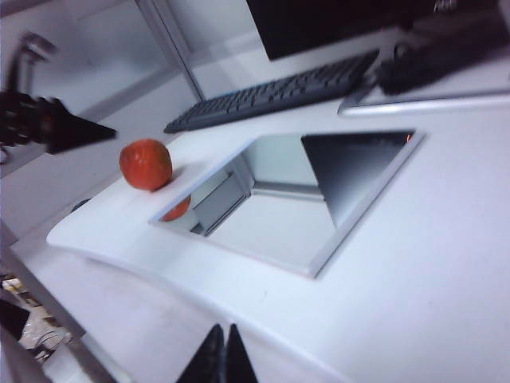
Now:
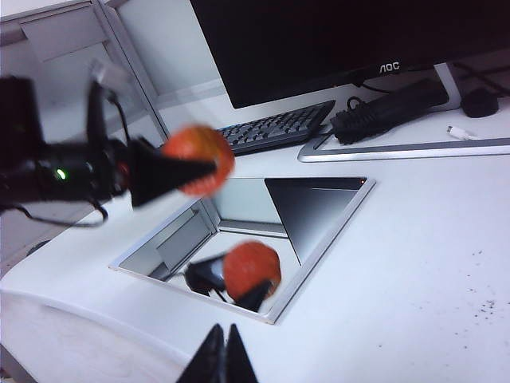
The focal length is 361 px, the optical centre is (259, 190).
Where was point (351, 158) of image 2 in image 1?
[398, 111]
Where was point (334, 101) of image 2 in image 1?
[378, 51]
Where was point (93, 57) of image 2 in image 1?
[126, 14]
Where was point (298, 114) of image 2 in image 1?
[338, 66]
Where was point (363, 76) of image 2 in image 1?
[413, 17]
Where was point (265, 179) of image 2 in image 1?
[302, 138]
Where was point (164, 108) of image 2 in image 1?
[197, 66]
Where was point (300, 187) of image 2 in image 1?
[340, 143]
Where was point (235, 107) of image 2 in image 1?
[271, 61]
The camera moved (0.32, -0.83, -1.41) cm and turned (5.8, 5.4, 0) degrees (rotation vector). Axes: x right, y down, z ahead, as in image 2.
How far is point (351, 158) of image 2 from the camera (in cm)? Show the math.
In image 1: (398, 111)
Lens distortion: small
With the camera's turn undone = (398, 111) rotated by (-5.8, -5.4, 0) degrees = (358, 150)
Parallax in y = 150 - 158 = -8 px, too small to triangulate
Depth ~ 45.4 cm
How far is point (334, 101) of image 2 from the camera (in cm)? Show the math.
In image 1: (378, 51)
Lens distortion: small
With the camera's turn undone = (378, 51) rotated by (-5.8, -5.4, 0) degrees = (338, 94)
Parallax in y = 94 - 101 = -7 px, too small to triangulate
Depth ~ 63.2 cm
